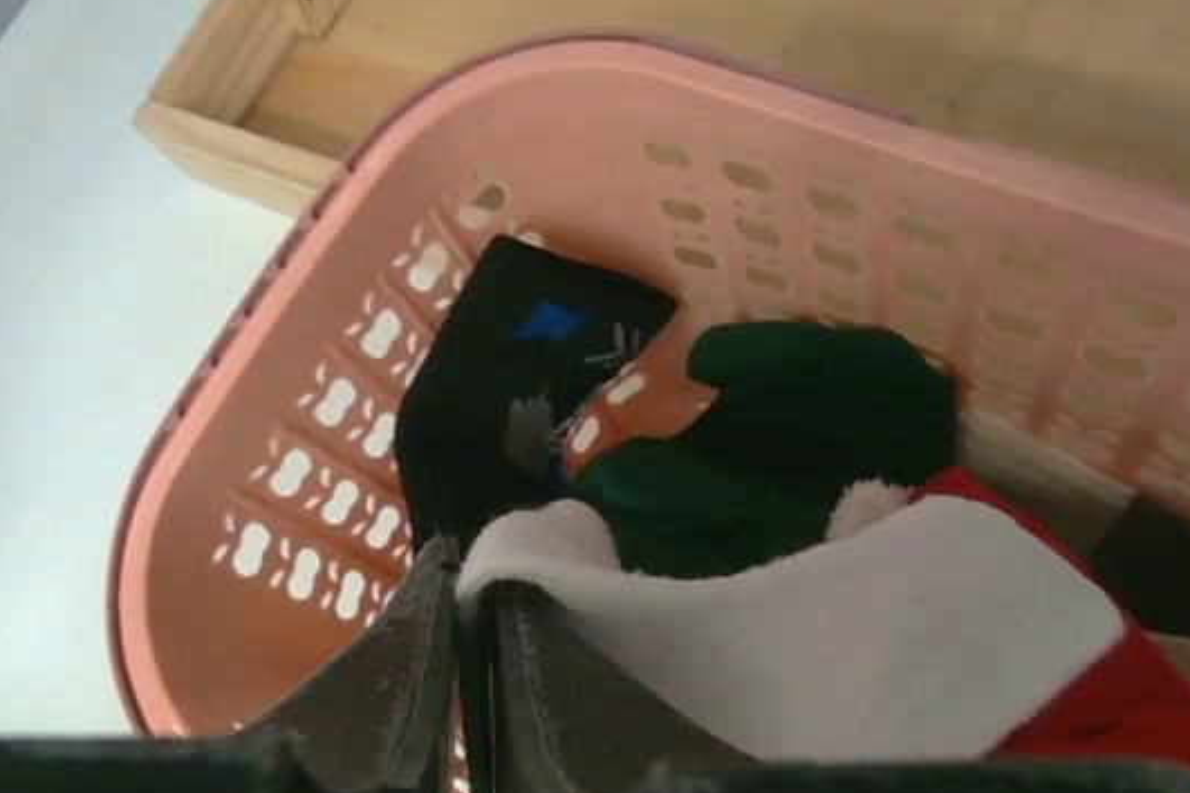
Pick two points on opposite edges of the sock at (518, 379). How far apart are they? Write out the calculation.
Physical size ≈ 9.2 cm
Opposite edges: (420, 545), (588, 264)
Size in pixels = √((588 - 420)² + (545 - 264)²) = 327 px
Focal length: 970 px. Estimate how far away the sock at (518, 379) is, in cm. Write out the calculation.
Depth = focal length · physical size / size in pixels = 970 · 9.2 / 327 = 27.3 cm
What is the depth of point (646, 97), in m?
0.228
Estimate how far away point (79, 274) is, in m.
0.537
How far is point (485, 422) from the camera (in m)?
0.292
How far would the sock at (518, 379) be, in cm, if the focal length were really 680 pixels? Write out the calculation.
Depth = focal length · physical size / size in pixels = 680 · 9.2 / 327 = 19.1 cm
